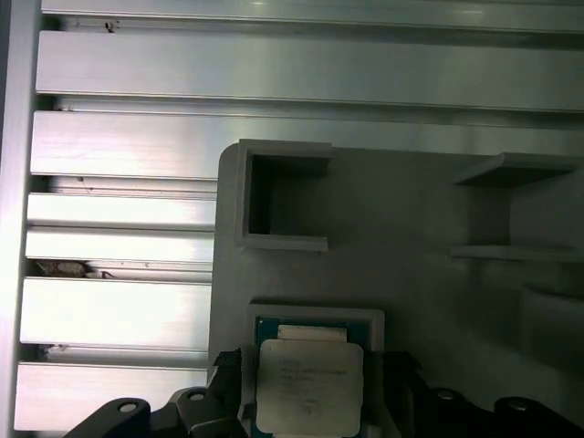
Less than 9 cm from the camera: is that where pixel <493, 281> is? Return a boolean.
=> false
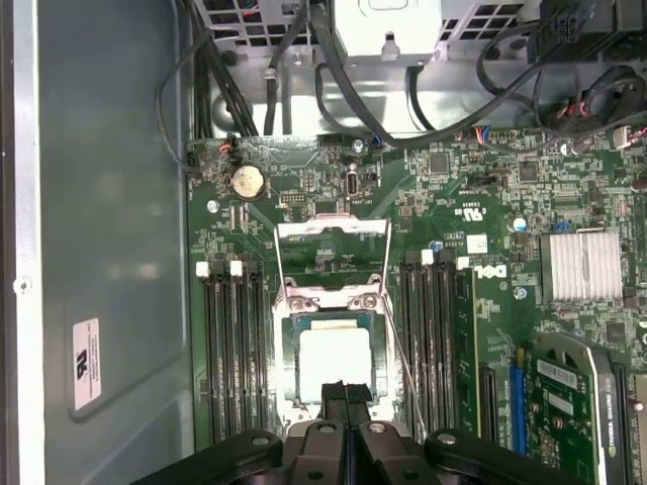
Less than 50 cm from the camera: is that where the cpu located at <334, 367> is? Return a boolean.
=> true
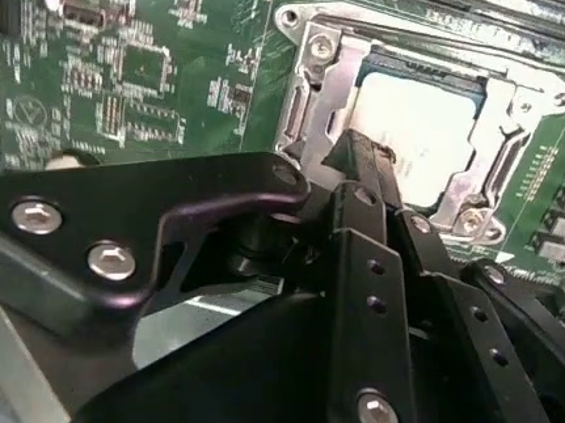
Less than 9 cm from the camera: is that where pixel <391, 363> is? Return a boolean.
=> true
